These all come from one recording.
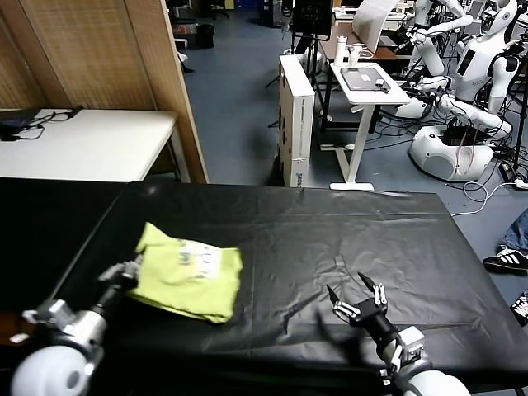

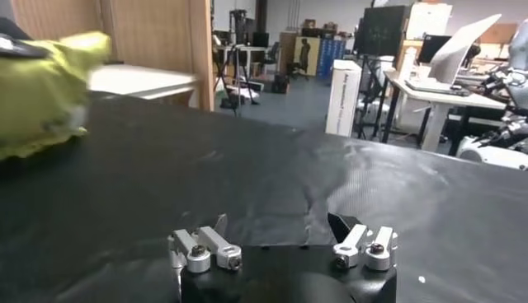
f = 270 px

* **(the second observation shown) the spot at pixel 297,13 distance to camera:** 5.78 metres
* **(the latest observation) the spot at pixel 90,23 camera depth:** 1.85 metres
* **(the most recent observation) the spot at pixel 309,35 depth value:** 5.72 metres
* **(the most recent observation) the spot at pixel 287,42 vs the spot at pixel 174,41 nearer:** The spot at pixel 174,41
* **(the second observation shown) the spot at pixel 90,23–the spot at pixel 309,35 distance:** 4.72 metres
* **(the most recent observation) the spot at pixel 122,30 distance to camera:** 1.61 metres
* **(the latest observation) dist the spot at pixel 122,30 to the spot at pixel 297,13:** 5.01 metres
